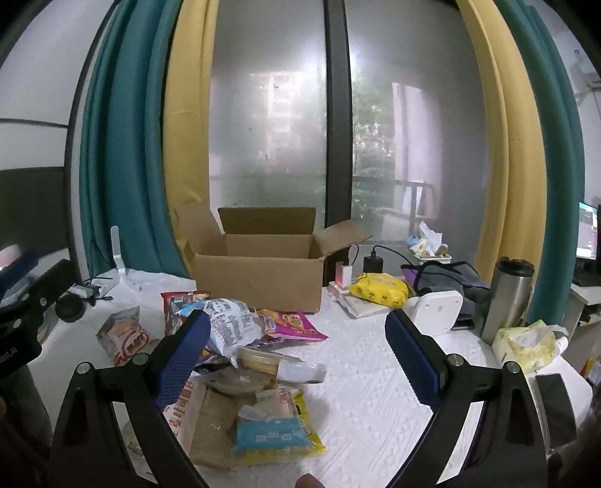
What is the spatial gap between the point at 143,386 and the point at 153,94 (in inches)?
26.43

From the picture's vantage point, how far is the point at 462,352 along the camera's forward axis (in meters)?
0.302

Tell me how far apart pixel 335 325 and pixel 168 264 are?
0.513m

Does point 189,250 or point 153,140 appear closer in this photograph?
point 153,140

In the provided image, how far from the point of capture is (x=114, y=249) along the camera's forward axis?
53.5cm

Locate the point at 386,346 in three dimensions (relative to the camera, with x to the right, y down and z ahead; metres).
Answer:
(0.156, 0.177, 0.360)

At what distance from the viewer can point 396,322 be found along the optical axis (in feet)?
0.309

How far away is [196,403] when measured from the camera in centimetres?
20.3

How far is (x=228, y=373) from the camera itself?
0.760ft

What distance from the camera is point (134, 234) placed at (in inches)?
23.52

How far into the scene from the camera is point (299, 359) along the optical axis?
21.5 centimetres

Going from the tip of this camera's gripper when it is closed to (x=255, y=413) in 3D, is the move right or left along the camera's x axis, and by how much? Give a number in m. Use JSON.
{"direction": "left", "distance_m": 0.044}

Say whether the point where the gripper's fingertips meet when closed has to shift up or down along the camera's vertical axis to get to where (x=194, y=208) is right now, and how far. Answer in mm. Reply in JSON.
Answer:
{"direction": "up", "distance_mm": 132}

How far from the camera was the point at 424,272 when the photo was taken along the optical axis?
460 mm

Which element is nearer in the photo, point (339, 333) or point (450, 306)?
point (450, 306)

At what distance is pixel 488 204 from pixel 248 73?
868mm

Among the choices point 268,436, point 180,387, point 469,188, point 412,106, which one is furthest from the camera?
point 469,188

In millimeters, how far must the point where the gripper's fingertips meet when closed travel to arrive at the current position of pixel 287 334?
252

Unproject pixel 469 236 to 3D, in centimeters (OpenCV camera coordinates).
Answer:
(66.7, -3.6, 72.2)

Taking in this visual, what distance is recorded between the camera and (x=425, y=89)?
0.577m

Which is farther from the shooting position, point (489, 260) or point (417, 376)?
point (489, 260)

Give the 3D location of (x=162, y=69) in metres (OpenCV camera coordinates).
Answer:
(-0.369, -0.482, 0.415)

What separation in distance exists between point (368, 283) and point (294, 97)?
0.596 metres

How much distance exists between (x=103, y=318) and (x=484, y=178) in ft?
4.159

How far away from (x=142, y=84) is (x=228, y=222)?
0.518 meters

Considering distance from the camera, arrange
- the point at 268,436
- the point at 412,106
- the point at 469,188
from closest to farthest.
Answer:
1. the point at 268,436
2. the point at 412,106
3. the point at 469,188

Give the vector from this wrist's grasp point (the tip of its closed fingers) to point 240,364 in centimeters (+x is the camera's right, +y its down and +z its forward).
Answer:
(-6.2, 9.1, 9.2)
